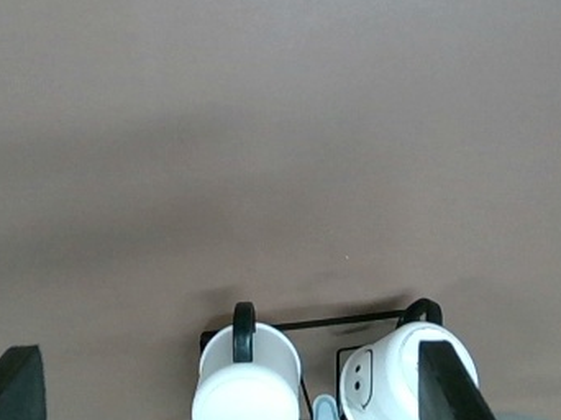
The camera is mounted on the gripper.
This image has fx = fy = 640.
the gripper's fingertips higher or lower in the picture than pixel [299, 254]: lower
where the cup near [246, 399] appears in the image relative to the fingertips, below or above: below
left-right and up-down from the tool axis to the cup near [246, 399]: 1 centimetre to the left, then 20 centimetres down
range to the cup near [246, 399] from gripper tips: 37 centimetres
